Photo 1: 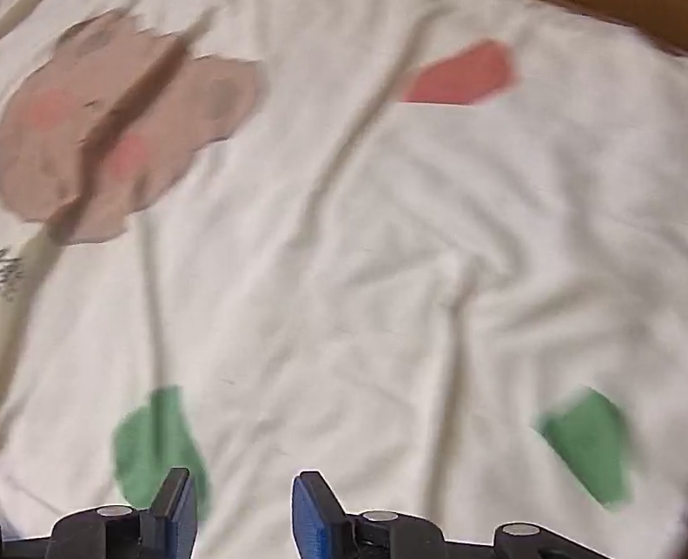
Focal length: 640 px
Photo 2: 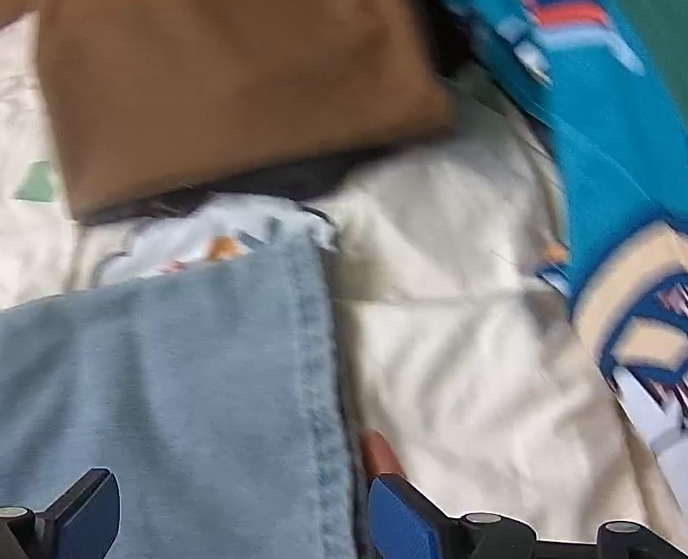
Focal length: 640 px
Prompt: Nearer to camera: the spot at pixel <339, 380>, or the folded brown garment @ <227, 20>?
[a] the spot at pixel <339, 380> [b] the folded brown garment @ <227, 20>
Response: a

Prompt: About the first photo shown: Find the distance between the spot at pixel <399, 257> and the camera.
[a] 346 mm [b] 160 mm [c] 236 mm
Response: a

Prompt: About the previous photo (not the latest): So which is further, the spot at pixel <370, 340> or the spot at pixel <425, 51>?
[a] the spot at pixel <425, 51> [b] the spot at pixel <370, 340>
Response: a

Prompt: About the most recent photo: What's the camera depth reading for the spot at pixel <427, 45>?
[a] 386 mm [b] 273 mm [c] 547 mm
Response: a

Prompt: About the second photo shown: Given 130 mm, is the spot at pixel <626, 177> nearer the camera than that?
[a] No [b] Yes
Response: a

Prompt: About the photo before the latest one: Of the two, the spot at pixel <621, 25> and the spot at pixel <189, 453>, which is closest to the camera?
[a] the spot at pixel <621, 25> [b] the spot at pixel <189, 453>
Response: b

